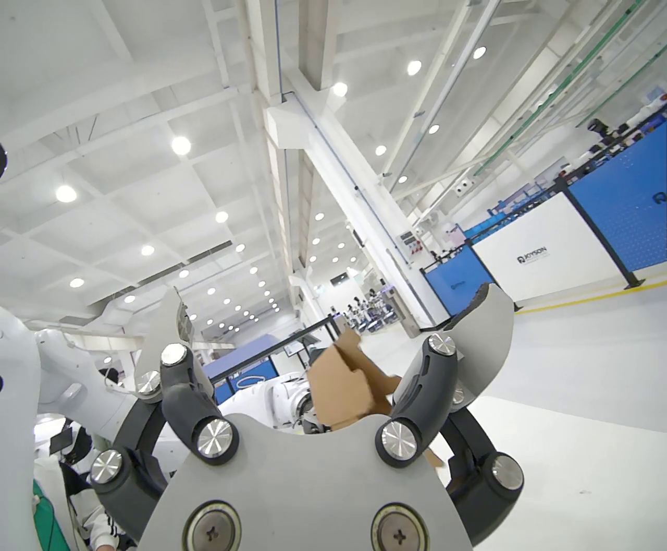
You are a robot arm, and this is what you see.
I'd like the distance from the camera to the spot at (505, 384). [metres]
1.888 metres
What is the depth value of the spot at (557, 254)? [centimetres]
243.5 centimetres
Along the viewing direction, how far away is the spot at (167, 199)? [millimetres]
3618 millimetres
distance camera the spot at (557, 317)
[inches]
90.1 inches
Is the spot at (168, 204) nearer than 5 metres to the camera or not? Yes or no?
Yes
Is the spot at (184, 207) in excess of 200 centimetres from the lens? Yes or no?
Yes
